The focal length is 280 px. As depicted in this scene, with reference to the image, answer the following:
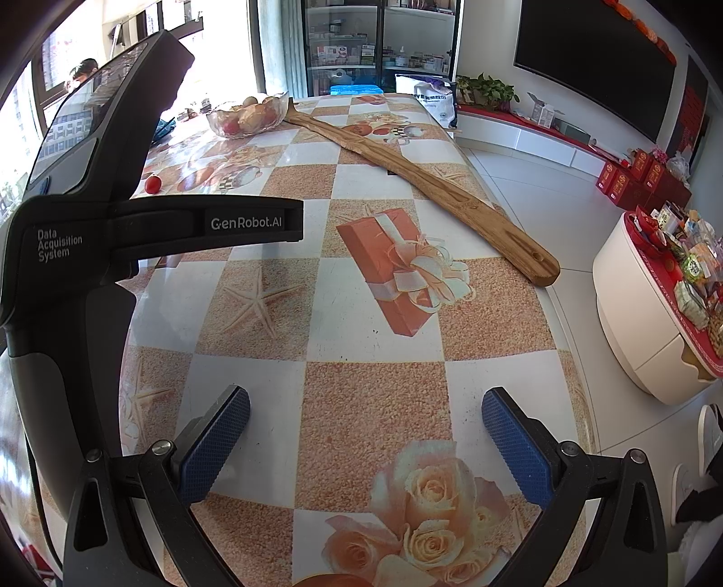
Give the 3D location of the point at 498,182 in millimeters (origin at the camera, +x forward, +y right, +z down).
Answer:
(1322, 753, -710)

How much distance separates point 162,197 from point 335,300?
0.098m

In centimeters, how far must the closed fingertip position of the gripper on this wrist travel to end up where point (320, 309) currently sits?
4.4

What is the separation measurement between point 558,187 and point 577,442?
6.460ft

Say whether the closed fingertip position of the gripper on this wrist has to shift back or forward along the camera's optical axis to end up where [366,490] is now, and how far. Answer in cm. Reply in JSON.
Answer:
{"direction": "back", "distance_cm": 3.9}

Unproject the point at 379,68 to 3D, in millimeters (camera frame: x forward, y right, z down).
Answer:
(1224, 92, -1455)

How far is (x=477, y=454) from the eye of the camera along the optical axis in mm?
96

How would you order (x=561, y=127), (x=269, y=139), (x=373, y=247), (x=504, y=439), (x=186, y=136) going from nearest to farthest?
(x=504, y=439)
(x=373, y=247)
(x=269, y=139)
(x=186, y=136)
(x=561, y=127)

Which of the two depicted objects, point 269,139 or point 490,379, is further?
point 269,139

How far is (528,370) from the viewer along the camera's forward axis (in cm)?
11.5

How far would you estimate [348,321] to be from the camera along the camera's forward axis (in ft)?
0.448

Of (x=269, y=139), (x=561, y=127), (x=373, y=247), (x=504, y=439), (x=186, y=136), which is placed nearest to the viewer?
(x=504, y=439)

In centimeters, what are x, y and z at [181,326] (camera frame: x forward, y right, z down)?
(13.3, -10.3, 1.0)

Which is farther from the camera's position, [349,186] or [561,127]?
[561,127]

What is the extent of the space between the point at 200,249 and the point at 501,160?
6.516 ft

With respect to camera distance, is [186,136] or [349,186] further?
[186,136]

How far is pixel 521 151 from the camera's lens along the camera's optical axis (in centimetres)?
154.8

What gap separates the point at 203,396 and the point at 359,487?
8.1cm

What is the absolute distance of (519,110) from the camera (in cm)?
146.4

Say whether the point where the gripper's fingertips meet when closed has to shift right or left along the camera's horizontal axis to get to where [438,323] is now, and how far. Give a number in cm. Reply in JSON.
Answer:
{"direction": "right", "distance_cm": 3.6}

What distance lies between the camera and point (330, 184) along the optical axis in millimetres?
214

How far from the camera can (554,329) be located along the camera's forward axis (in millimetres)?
127

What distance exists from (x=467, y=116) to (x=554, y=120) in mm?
904

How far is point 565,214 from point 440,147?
57.15 inches

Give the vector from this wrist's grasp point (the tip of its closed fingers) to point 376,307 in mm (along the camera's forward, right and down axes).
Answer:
(12, 5, -37)

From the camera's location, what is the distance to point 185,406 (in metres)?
0.107

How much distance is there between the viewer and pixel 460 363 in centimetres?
12.1
